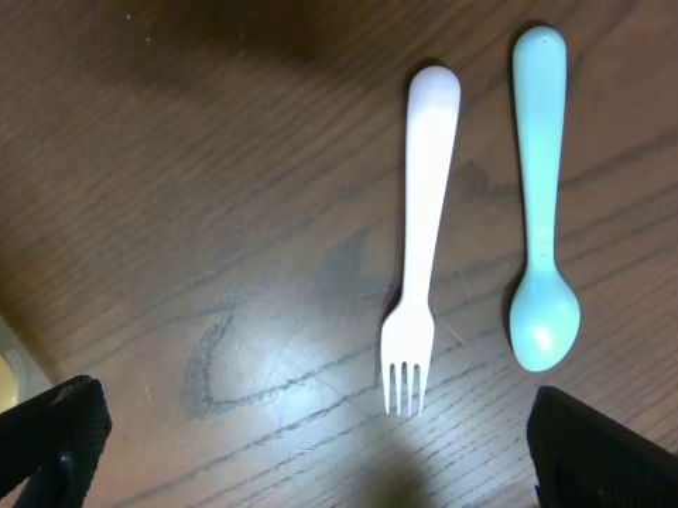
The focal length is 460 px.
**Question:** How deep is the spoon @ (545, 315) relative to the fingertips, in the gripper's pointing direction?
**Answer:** Around 11 centimeters

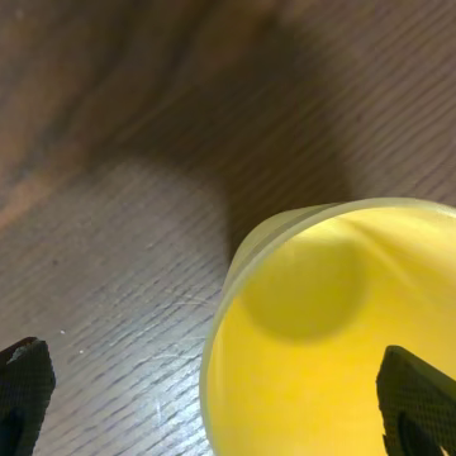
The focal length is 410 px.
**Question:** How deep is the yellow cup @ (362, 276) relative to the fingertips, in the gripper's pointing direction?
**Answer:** Around 7 centimeters

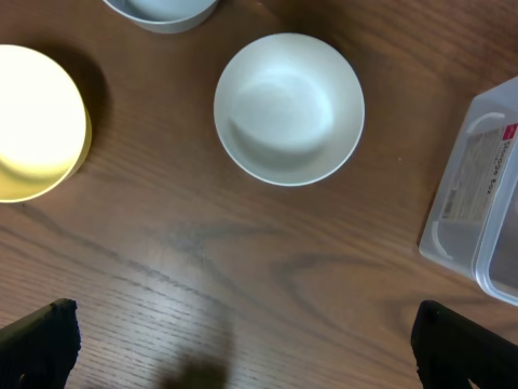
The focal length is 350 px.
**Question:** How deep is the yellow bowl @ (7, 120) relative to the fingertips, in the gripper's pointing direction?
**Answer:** Around 23 centimeters

